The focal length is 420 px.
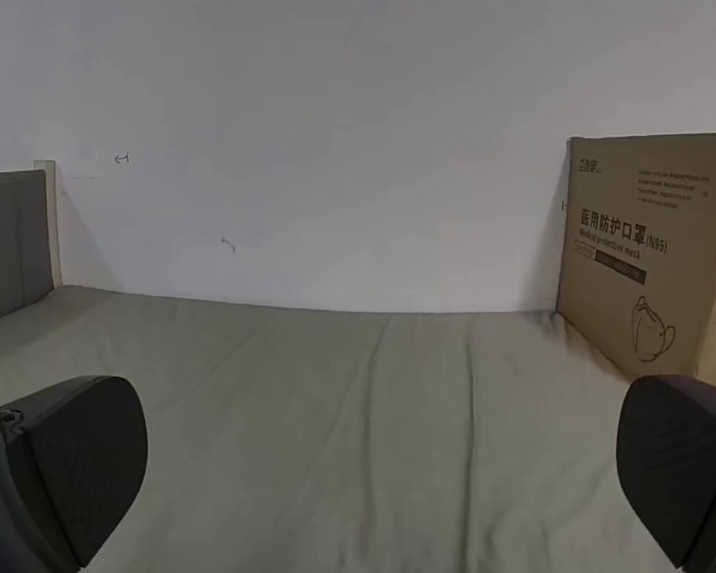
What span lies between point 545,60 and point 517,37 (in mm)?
102

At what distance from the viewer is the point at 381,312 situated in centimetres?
115.7

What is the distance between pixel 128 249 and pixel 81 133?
1.224 ft

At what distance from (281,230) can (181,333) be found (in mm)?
372

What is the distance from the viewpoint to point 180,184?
1070mm

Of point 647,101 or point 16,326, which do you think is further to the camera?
point 647,101

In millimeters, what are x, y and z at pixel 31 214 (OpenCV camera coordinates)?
(-928, -146, 972)

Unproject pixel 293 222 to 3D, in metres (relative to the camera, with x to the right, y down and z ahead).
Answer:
(-0.169, -0.164, 1.095)

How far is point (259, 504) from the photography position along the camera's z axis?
0.487 meters

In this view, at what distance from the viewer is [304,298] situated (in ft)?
3.792

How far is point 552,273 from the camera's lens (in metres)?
1.134

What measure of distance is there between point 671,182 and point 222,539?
34.66 inches

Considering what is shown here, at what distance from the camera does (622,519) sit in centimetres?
42.2

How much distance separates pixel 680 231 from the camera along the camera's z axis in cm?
60.8

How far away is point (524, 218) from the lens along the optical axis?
3.566ft

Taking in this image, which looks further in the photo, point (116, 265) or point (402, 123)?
point (116, 265)

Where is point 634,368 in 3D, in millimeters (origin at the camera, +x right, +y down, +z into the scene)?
(555, 199, 754)

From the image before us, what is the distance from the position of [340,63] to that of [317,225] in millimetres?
428

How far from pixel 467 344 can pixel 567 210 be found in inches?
19.18

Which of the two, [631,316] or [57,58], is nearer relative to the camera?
[631,316]

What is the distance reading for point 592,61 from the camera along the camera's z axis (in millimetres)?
938
